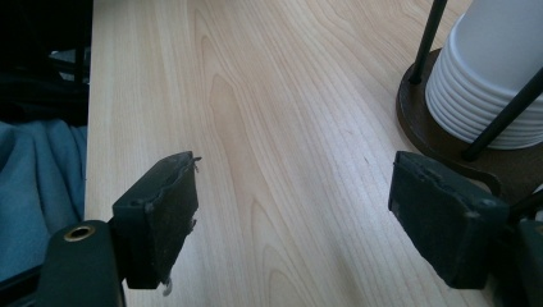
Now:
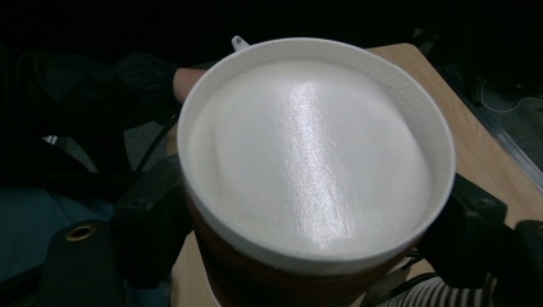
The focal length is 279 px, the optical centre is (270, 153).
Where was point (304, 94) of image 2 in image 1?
out of view
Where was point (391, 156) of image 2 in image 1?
out of view
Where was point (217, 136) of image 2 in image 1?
out of view
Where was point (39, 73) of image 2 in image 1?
out of view
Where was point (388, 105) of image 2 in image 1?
out of view
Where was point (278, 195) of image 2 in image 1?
out of view
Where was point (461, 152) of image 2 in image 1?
out of view
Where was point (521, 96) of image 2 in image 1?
out of view
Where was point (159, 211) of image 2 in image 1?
on the gripper
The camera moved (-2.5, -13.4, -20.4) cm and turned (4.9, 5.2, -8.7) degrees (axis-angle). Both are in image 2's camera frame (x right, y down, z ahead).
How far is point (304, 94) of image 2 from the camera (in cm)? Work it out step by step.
Match in image 1: out of view, so can't triangulate
Estimated depth ≈ 8.7 cm
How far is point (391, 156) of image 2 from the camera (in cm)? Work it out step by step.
Match in image 1: out of view, so can't triangulate
Estimated depth ≈ 7.8 cm
